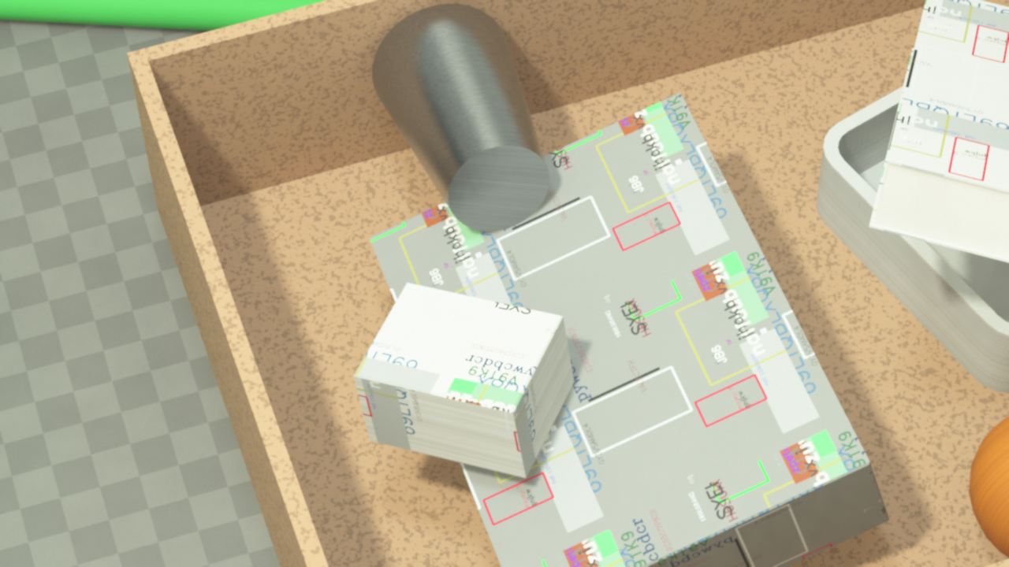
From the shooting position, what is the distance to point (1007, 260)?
1127 millimetres

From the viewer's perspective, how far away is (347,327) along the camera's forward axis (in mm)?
1289

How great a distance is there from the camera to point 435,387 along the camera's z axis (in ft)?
3.700

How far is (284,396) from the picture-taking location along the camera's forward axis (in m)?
1.265

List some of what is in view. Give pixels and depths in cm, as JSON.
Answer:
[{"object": "cup", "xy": [463, 113], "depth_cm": 121.8}]

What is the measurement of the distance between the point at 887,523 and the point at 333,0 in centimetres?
36.2

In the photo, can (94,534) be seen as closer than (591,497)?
No

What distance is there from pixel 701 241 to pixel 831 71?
0.729 feet

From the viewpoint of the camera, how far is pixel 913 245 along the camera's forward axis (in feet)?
4.122

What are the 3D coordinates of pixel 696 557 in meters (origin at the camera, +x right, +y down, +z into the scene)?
(0.083, 0.119, 1.132)

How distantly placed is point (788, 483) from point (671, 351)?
3.47 inches

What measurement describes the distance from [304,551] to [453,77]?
0.268 m

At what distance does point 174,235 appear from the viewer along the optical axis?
1273mm

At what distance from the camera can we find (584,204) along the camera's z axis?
1227mm

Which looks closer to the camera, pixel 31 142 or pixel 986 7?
pixel 986 7

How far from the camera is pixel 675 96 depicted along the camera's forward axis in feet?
4.083

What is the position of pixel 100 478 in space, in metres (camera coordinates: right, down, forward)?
(-0.192, 0.093, 1.242)

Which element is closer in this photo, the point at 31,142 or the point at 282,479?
the point at 282,479
